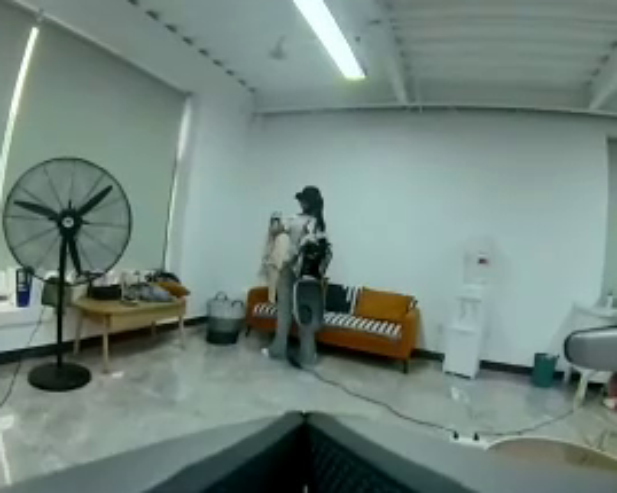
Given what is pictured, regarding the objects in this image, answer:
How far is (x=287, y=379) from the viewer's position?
2.589m

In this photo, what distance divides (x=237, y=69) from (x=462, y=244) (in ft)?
10.183

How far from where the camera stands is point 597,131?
2900mm

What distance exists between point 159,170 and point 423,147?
9.200 feet

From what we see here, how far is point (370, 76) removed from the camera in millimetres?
3483

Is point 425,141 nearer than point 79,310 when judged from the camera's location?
No

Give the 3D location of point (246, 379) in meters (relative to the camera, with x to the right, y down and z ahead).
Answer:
(-0.465, 1.011, 2.497)

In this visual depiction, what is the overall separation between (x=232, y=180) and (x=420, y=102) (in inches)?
92.62

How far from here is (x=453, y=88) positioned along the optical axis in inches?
130.20

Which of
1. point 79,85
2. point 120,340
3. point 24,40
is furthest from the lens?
point 120,340

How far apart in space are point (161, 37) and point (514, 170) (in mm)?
3709

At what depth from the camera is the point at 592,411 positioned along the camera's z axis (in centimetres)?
215.7

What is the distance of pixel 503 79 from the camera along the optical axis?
2991mm

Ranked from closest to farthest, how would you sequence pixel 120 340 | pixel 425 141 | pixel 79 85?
pixel 79 85 → pixel 120 340 → pixel 425 141

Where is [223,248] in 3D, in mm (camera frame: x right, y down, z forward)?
(-1030, 29, 4118)

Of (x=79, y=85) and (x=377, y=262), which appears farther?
(x=377, y=262)

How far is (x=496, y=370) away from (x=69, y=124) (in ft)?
14.827

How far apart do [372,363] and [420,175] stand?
6.596 feet

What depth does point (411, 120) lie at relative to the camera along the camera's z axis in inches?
143.48

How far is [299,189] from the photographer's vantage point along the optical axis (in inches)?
161.38

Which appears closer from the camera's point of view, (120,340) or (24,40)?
(24,40)

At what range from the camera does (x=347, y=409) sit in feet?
7.206

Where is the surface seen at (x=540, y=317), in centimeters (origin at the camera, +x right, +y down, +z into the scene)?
(230.1, 70.5, 305.7)
